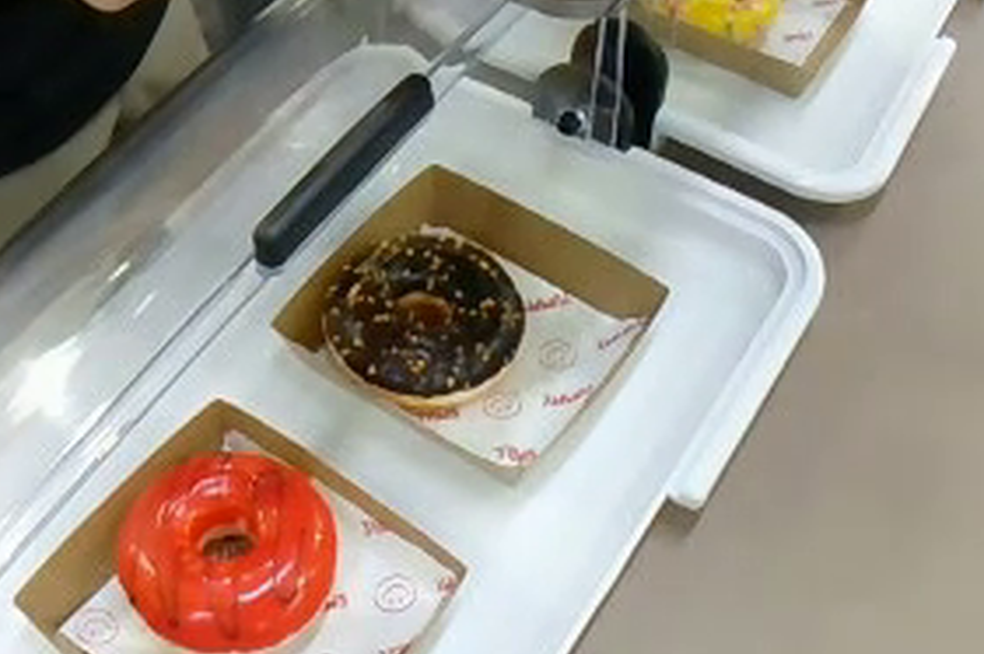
[request] How far apart are the red donut at pixel (229, 540) and the chocolate donut at pixel (425, 313) in real space, point to point?
[reply] ~14.5cm
[request] width of the red donut at pixel (229, 540)?
[reply] ~9.0cm
[request] Which sits in front relative to the camera, the black handle at pixel (407, 103) or the chocolate donut at pixel (425, 313)?
[reply] the black handle
